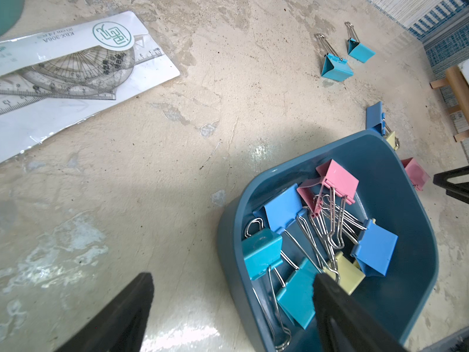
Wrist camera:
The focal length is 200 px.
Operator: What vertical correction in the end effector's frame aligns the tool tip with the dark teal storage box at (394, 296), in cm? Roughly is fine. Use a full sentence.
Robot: The up/down offset of the dark teal storage box at (394, 296) from the tool axis, in gripper coordinates, is 11 cm down.
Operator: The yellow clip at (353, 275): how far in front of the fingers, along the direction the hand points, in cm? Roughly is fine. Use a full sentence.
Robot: The remaining forward travel before the fingers are even with the yellow clip at (353, 275) is 8 cm.
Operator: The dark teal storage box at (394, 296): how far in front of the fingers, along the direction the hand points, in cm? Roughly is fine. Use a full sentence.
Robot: The remaining forward travel before the fingers are even with the dark teal storage box at (394, 296) is 6 cm.
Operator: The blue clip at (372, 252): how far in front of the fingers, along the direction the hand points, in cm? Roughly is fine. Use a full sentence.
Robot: The remaining forward travel before the fingers are even with the blue clip at (372, 252) is 9 cm.
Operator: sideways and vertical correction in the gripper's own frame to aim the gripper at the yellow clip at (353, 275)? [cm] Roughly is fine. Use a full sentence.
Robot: The alignment correction needed for the yellow clip at (353, 275) in the gripper's own frame is 12 cm right and 10 cm down.
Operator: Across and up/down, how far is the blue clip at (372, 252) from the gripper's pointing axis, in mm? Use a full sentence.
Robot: To line the gripper up with the blue clip at (372, 252) in its own frame, it should move 145 mm right and 81 mm down.
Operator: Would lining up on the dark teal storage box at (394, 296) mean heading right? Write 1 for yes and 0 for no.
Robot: 1
